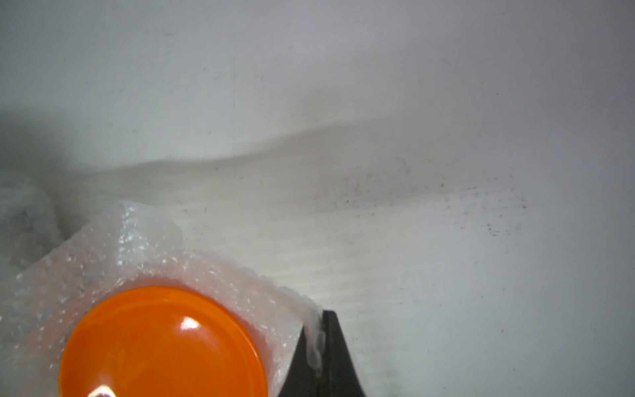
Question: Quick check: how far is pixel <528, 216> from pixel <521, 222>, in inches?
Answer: 0.3in

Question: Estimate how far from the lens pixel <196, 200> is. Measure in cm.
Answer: 16.9cm

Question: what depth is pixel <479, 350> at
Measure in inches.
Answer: 7.2in

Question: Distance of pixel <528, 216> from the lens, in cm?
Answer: 17.6cm

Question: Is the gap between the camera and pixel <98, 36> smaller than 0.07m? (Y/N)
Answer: N

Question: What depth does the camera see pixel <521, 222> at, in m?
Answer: 0.176m

